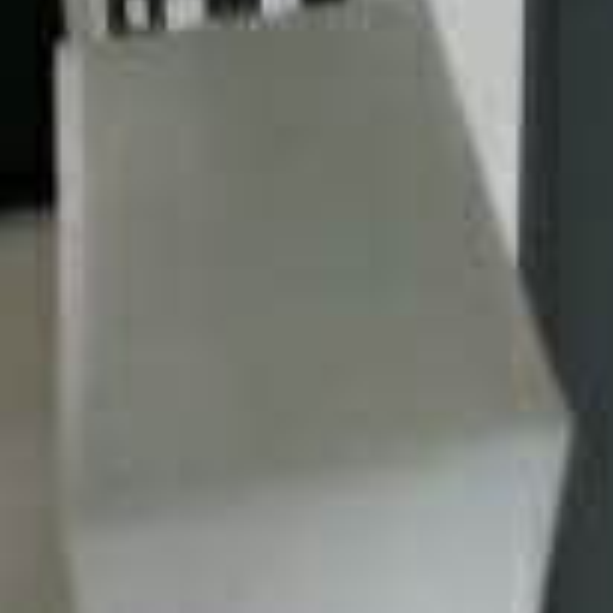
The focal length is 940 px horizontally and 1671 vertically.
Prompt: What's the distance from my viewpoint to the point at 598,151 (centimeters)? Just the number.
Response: 19.0

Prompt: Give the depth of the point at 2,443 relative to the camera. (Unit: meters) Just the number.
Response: 0.178

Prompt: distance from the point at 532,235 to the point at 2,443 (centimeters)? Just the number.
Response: 10.7

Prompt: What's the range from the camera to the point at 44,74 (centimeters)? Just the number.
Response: 16.1

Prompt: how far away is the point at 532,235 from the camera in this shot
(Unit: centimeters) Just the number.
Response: 19.2

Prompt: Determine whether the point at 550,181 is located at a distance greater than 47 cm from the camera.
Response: No.

